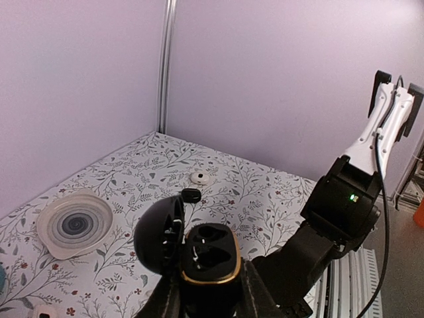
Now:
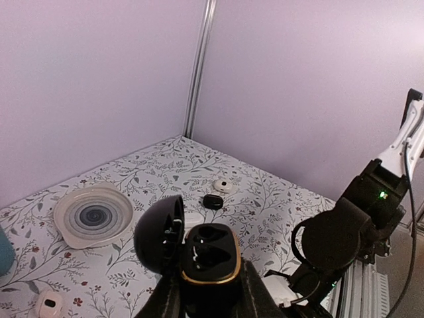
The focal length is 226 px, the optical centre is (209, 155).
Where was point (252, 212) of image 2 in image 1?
[231, 201]
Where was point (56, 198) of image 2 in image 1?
[38, 211]
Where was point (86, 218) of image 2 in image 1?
[68, 228]
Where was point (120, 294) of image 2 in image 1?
[110, 299]
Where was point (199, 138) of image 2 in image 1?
[172, 132]
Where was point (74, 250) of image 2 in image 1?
[61, 261]
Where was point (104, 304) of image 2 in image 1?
[96, 310]
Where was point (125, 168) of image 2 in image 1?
[102, 172]
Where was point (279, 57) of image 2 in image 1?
[245, 43]
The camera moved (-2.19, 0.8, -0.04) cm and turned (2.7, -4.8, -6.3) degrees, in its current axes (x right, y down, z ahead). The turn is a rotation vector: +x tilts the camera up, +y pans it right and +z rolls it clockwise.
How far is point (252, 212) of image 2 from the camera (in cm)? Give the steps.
Match in image 1: (231, 201)
Lens distortion: small
With the camera's turn undone = (231, 201) rotated by (-2.7, 4.8, 6.3) degrees = (245, 216)
Parallax in x = 245 - 252 = -7 px, too small to triangulate
Depth ≈ 59.0 cm
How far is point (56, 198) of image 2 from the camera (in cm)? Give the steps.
Match in image 1: (38, 211)
Lens distortion: too large to triangulate
Depth ≈ 47.2 cm
